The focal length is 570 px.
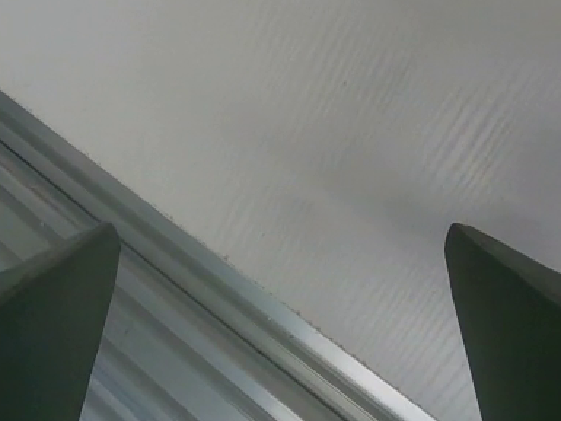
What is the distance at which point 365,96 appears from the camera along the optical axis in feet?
0.830

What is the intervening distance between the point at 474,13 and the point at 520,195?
78mm

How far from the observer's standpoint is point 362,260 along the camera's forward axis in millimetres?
261

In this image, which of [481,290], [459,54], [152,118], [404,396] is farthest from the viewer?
[152,118]

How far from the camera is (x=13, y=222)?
34.2 cm

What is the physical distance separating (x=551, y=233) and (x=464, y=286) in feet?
0.364

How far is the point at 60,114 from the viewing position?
323 mm

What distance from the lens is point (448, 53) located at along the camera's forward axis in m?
0.237

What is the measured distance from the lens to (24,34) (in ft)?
1.079

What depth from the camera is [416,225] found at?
0.818 ft

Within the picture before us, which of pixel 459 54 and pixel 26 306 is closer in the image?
pixel 26 306

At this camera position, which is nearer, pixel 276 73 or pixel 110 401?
pixel 276 73

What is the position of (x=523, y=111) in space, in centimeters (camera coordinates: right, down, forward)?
(10.0, -4.1, 22.8)

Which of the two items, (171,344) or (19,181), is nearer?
(171,344)

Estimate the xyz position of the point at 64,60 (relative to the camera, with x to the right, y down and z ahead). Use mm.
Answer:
(-124, -86, 318)

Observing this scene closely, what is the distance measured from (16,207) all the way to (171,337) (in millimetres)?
129

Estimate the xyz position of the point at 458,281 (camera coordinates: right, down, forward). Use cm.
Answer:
(4.5, 1.8, 14.4)

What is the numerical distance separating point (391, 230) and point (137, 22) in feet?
0.566

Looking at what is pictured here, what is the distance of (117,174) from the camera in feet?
1.017

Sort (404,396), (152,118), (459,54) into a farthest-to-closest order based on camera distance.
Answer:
1. (152,118)
2. (404,396)
3. (459,54)

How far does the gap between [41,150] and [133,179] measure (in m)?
0.069

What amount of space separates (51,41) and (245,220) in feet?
0.522

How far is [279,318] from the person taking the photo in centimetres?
27.9
